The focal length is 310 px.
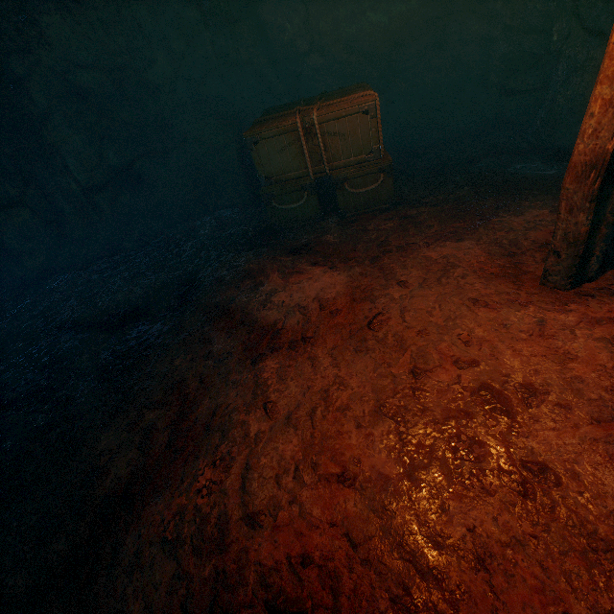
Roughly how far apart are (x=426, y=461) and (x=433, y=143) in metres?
7.44

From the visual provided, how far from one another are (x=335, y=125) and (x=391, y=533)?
494cm

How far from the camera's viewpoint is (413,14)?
19.9ft

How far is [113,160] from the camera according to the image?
6.92m

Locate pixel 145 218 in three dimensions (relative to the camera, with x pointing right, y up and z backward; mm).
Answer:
(-4101, 2252, -7789)

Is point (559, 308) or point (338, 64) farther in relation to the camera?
point (338, 64)

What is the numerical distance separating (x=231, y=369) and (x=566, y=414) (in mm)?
2937

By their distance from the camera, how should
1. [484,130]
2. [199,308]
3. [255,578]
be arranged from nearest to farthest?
[255,578]
[199,308]
[484,130]

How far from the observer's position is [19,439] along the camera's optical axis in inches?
127

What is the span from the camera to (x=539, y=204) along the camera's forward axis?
4262 millimetres

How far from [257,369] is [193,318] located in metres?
1.74

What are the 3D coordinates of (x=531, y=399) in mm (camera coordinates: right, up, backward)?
(1697, -701, -2326)

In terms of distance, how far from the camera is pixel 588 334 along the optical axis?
2564 millimetres

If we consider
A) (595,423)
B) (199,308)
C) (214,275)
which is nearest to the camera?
(595,423)

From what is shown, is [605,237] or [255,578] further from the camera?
[605,237]

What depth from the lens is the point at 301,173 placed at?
5.09 meters

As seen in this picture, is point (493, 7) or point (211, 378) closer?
point (211, 378)

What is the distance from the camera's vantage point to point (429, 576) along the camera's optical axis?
5.74 ft

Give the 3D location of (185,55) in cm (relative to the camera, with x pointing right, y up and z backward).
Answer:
(-283, 586, -715)

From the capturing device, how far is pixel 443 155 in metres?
6.57

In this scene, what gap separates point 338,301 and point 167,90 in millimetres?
7458

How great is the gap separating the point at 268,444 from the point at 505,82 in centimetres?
827

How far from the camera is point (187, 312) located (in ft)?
15.0
